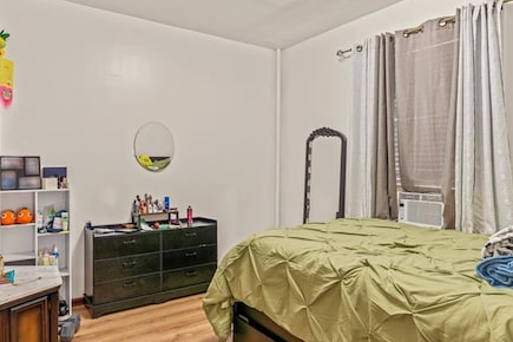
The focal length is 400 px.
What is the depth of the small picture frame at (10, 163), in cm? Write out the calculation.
Endpoints: (0, 162), (23, 163)
Real span ≈ 18.5 cm
Span in the image = sqrt((23 - 0)^2 + (163 - 162)^2) = 23 px
Depth = focal length * real span / span in the image = 400 * 18.5 / 23 = 321.7 cm
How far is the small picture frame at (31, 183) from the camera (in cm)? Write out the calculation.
Endpoints: (18, 183), (41, 182)
Real span ≈ 18.1 cm
Span in the image = sqrt((41 - 18)^2 + (183 - 182)^2) = 23 px
Depth = focal length * real span / span in the image = 400 * 18.1 / 23 = 314.8 cm
